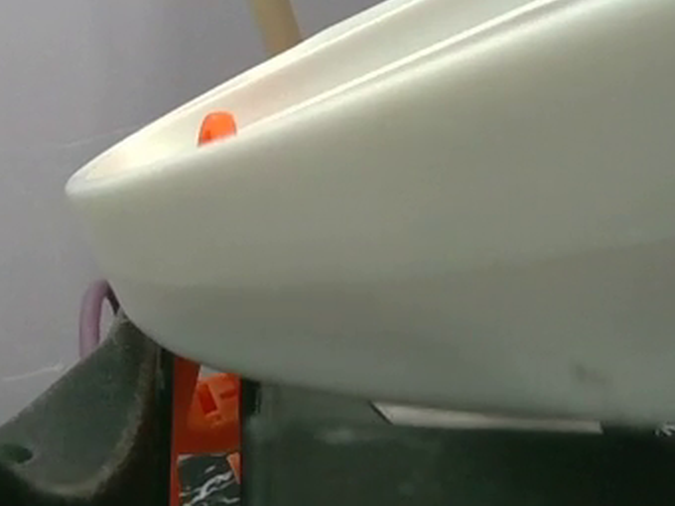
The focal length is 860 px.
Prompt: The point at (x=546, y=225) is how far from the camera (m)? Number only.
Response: 0.071

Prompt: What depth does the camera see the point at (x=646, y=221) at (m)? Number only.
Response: 0.067

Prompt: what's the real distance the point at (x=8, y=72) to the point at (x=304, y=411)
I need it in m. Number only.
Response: 0.700

